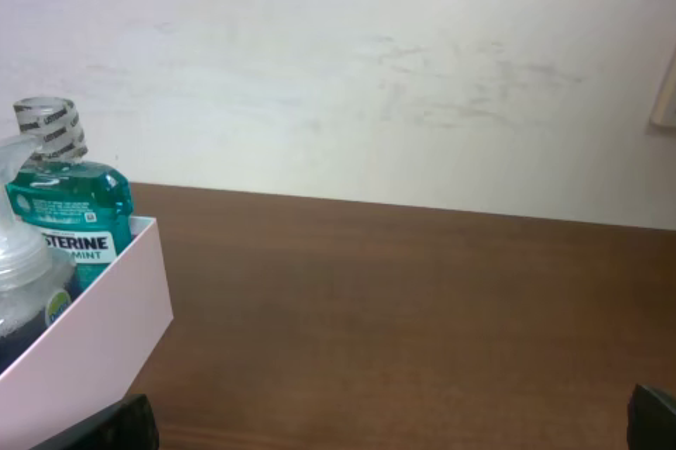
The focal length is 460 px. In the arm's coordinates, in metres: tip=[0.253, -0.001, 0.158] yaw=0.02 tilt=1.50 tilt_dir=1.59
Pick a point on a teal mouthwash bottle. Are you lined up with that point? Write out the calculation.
Teal mouthwash bottle: at (71, 194)
Where the gripper would land if lowered straight down: below the image
Error right in the image ≈ -0.191 m
Error up in the image ≈ 0.201 m
Image right, in the arm's axes = (cos(yaw), sin(yaw)) = (cos(0.02), sin(0.02)) = (1.000, 0.020)
Image up, in the arm's axes = (-sin(yaw), cos(yaw)) = (-0.020, 1.000)
Move = error right × image right + error up × image up = -0.191 × (1.000, 0.020) + 0.201 × (-0.020, 1.000) = (-0.195, 0.197) m
New position = tip + move = (0.253, -0.001) + (-0.195, 0.197) = (0.058, 0.196) m
Length of the move = √((-0.195)² + 0.197²) = 0.277 m
Lined up (within 0.02 m)? 0.277 ≥ 0.02, so no
